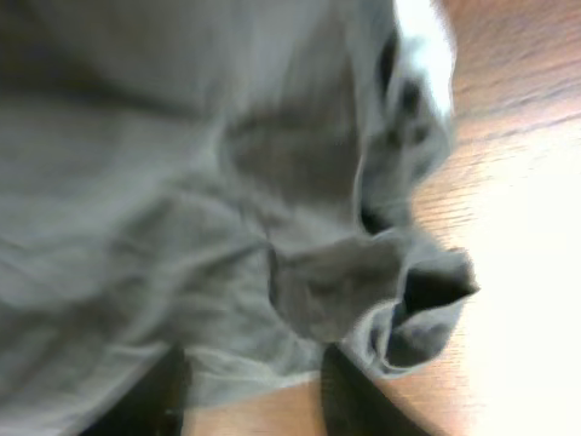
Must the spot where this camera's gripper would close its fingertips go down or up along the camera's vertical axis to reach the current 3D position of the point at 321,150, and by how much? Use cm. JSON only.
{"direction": "up", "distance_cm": 5.9}

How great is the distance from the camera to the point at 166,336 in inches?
7.69

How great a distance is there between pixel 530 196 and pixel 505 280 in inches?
1.56

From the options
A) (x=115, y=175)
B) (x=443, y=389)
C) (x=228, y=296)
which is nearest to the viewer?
(x=115, y=175)

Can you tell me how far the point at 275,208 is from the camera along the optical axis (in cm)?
15.6

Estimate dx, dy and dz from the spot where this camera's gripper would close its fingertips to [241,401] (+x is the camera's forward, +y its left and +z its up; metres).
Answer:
(0.130, 0.019, -0.071)

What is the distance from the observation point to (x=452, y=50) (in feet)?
0.446

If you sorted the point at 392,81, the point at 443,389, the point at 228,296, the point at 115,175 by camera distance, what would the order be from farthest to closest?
the point at 443,389 → the point at 228,296 → the point at 115,175 → the point at 392,81

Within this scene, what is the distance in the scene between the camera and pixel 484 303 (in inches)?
7.26

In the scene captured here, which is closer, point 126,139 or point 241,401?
point 126,139

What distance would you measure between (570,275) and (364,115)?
113 millimetres

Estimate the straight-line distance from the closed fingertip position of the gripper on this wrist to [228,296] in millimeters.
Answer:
90

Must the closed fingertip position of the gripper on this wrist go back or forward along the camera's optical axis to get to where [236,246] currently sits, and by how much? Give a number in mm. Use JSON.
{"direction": "forward", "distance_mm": 77}

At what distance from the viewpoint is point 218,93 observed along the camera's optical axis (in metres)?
0.144

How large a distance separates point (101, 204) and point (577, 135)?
0.617 feet

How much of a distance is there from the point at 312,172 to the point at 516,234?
0.288ft

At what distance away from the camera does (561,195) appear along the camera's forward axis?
0.158 m

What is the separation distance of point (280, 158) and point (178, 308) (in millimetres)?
92

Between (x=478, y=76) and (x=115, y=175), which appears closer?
(x=478, y=76)

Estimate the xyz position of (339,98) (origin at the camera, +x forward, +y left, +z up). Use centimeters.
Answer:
(14.1, -1.7, 4.2)

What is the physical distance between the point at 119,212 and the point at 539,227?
0.576 feet

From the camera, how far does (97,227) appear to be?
174 millimetres

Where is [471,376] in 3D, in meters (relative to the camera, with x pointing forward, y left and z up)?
(0.206, -0.090, -0.080)

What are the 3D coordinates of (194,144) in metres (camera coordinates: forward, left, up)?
(0.155, 0.039, 0.029)

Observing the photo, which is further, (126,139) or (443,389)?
(443,389)

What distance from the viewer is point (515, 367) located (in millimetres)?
200

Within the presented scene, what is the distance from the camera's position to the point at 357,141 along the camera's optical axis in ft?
0.473
